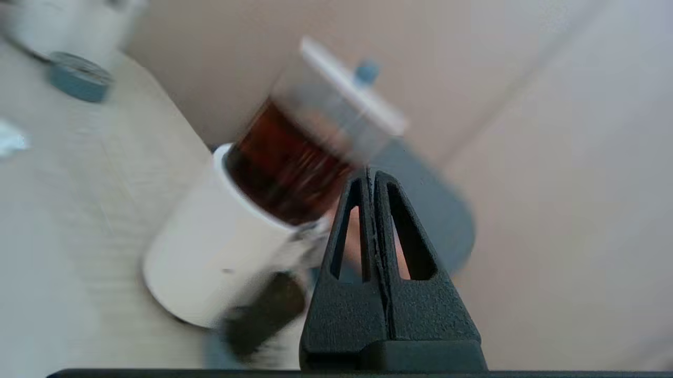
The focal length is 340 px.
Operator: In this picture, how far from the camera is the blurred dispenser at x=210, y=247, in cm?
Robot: About 50.8 centimeters
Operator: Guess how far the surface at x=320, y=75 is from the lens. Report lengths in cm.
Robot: About 46.1 centimeters
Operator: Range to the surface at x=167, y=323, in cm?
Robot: About 54.7 centimeters
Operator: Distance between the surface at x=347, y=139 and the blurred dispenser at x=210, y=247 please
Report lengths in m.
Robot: About 0.257 meters
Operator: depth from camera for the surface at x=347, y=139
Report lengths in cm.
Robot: About 50.3 centimeters
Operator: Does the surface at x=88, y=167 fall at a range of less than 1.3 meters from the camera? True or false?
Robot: True
